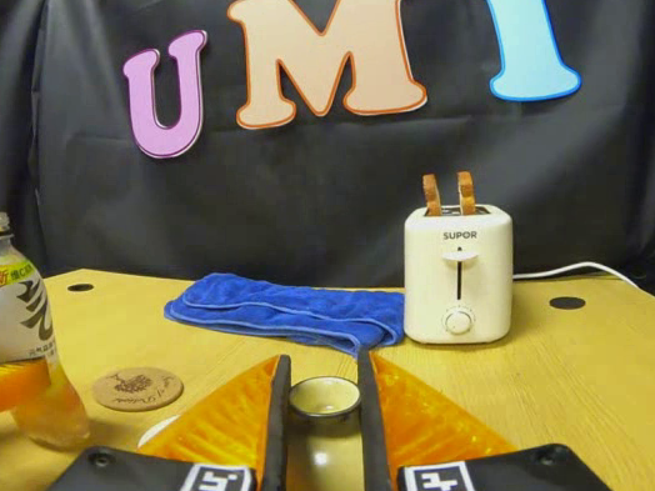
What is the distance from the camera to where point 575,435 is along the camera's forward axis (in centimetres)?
22.8

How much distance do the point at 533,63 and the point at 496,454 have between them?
2.403 ft

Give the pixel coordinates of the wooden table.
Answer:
(653,387)

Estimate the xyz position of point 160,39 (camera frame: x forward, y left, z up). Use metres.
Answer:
(0.817, 0.428, 0.570)

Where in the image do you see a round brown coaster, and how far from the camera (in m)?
(135, 387), 0.342 m

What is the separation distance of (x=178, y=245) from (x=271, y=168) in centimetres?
31.3

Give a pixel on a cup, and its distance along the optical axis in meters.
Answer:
(321, 444), 0.115 meters

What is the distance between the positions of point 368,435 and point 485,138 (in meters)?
0.67

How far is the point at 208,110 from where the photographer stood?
2.634 feet

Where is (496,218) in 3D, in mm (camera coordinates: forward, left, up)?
(405, -182, 29)

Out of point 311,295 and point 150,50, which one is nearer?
point 311,295

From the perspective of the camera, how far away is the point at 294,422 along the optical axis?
4.92 inches

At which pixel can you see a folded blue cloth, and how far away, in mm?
(284, 311), 521 mm

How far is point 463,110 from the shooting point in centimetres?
65.6

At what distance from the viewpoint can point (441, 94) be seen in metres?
0.66

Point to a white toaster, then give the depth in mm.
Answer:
[459,272], 410 mm

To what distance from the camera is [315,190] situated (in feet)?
2.53

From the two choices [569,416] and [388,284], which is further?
[388,284]

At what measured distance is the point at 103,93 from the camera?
898 mm

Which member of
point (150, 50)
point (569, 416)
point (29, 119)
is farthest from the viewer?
point (29, 119)

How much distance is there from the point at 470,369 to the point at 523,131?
47.9cm

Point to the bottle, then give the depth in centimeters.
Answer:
[18,311], 19.5 centimeters

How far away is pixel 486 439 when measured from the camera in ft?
0.29
